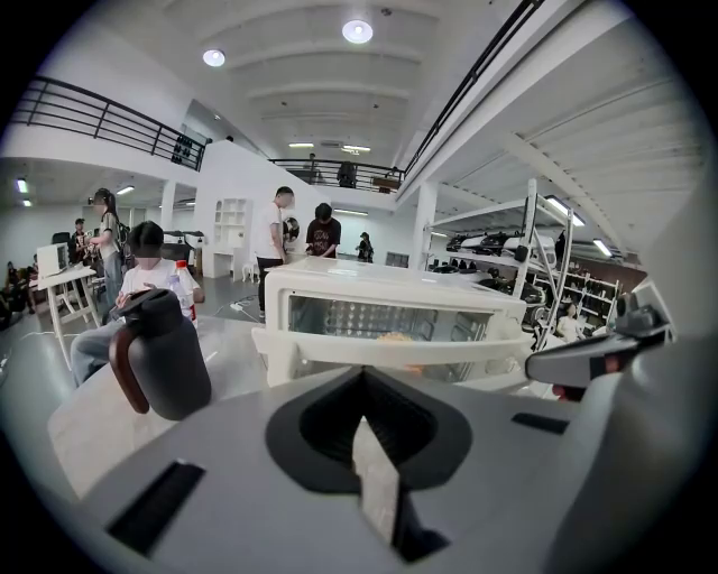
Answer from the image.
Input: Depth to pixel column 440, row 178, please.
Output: 7.8 ft
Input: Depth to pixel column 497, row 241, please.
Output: 3.8 ft
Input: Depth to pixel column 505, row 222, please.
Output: 4.4 ft
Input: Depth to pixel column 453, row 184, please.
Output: 9.3 ft
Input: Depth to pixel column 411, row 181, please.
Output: 10.9 ft
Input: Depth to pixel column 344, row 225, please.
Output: 17.2 ft
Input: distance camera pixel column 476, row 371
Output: 0.8 ft
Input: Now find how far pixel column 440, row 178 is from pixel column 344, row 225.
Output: 11.1 ft
